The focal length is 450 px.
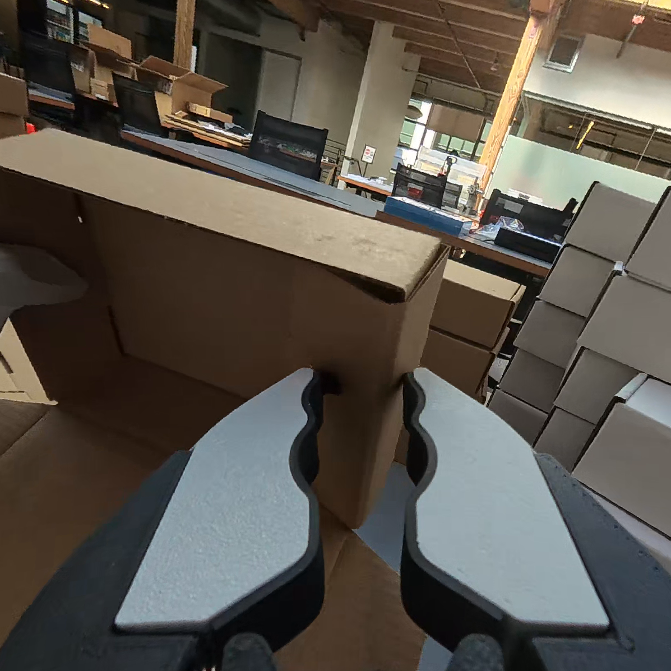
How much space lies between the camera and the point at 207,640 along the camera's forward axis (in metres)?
0.058

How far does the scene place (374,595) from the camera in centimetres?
15.2

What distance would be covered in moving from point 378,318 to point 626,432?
185 mm

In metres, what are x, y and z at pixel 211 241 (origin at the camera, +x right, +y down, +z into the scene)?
(-0.043, -0.031, 0.171)

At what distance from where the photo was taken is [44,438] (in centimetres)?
19.3

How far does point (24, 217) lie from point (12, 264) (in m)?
0.020

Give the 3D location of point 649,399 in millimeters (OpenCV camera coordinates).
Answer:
(180, 38, 244)

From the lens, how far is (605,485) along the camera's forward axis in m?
0.230

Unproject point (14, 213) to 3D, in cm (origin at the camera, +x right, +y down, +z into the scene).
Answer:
(-10.8, -3.9, 16.9)

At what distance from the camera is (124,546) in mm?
71

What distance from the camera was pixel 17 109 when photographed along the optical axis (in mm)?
664

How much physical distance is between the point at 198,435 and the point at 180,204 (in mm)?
102

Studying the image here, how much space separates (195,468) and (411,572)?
0.046 meters

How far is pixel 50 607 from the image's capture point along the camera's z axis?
0.062 metres

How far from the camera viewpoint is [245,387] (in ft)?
0.692

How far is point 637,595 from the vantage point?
0.192 feet
